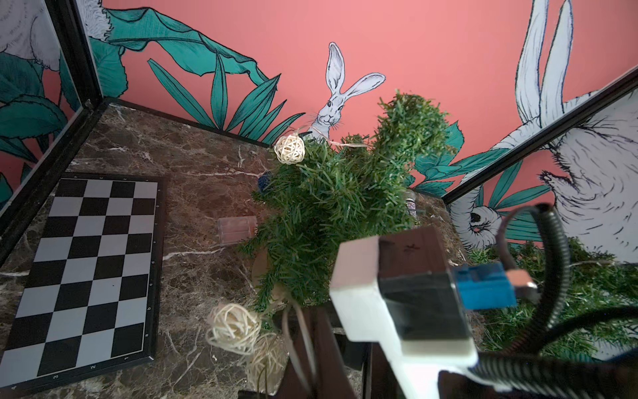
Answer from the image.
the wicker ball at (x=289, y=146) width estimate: 3.1 centimeters
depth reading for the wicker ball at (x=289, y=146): 23.1 centimeters
